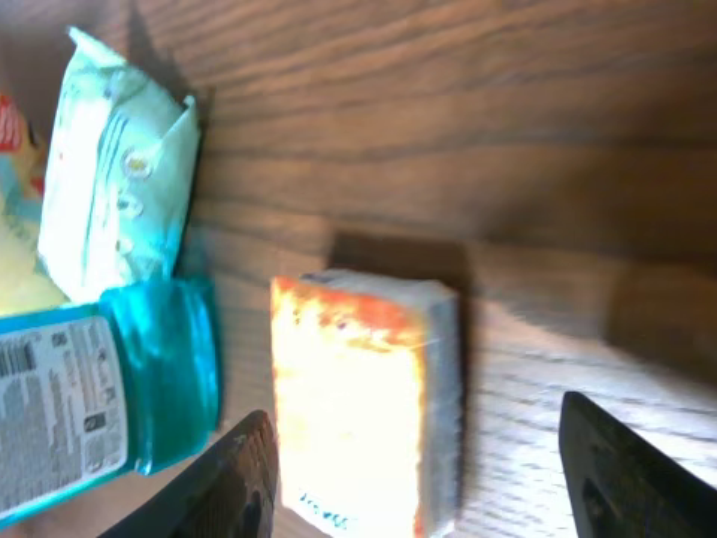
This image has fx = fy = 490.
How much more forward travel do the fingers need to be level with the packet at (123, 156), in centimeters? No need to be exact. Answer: 11 cm
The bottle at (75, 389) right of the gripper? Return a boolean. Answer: false
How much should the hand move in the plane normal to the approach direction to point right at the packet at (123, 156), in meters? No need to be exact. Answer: 0.11 m to the left, then 0.03 m up
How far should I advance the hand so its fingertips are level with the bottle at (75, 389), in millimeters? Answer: 59 mm
